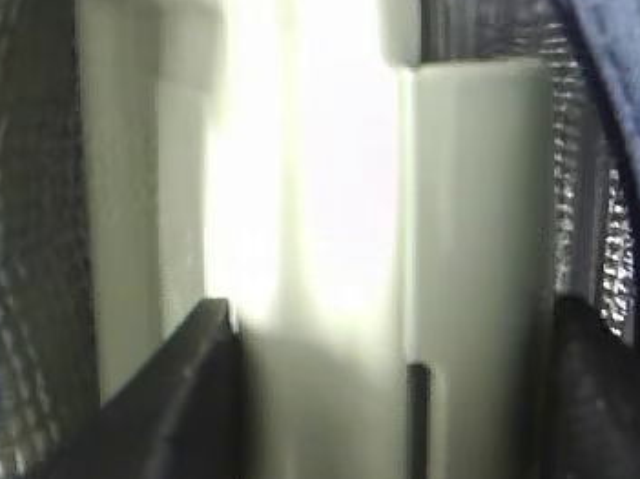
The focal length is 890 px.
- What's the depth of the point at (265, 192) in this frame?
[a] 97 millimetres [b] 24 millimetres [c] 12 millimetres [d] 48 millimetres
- [a]
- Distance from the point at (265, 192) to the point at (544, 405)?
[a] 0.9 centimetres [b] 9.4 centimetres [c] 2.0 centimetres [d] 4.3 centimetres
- [d]
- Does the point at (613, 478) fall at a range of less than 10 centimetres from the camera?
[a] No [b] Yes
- [b]
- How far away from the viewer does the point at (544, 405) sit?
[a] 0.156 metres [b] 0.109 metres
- [b]
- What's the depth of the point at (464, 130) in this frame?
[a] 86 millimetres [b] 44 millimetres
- [a]
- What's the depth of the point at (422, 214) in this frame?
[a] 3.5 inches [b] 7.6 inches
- [a]
